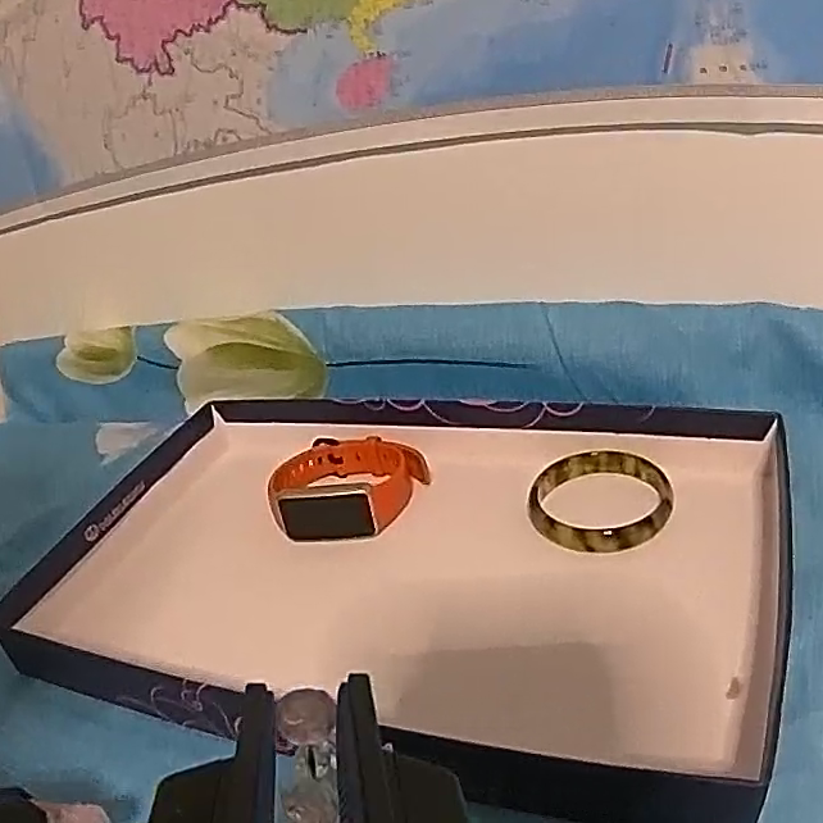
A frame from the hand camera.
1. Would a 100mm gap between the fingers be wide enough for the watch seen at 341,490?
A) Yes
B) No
A)
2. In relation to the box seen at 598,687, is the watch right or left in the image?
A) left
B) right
A)
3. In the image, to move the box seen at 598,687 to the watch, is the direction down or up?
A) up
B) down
A)
